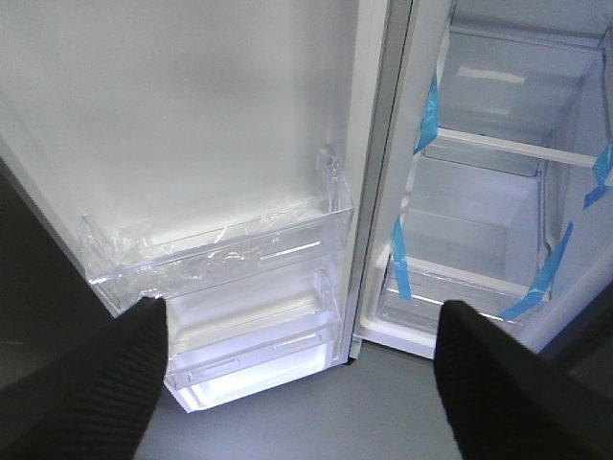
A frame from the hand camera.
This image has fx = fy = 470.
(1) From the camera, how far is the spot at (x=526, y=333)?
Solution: Maybe 96.2 centimetres.
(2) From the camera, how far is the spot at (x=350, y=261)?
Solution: Maybe 74.6 centimetres.
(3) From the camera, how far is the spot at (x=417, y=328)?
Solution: Maybe 114.5 centimetres.
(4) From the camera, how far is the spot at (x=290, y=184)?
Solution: Maybe 56.8 centimetres.
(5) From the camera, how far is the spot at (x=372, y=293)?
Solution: Maybe 103.3 centimetres.
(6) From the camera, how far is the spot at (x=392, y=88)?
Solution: Maybe 49.7 centimetres.
